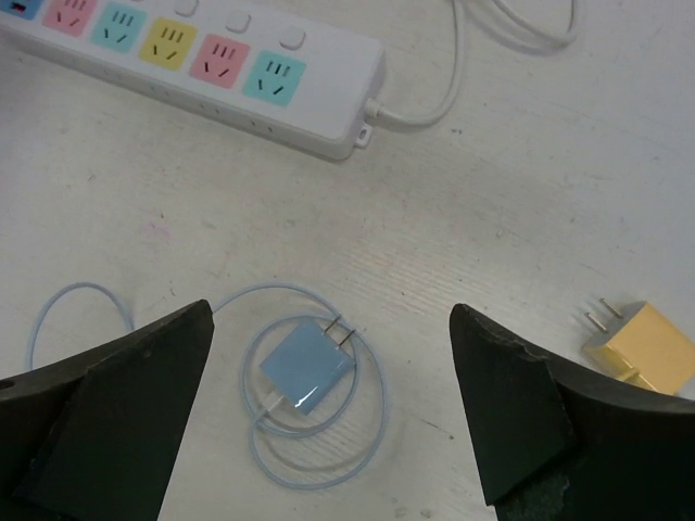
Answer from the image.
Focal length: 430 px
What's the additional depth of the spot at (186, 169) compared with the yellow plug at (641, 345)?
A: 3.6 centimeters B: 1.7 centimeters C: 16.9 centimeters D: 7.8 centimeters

D

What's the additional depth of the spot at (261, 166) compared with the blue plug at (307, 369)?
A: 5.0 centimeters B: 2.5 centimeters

A

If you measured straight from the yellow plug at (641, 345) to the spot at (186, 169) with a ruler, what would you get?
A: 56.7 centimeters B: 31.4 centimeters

B

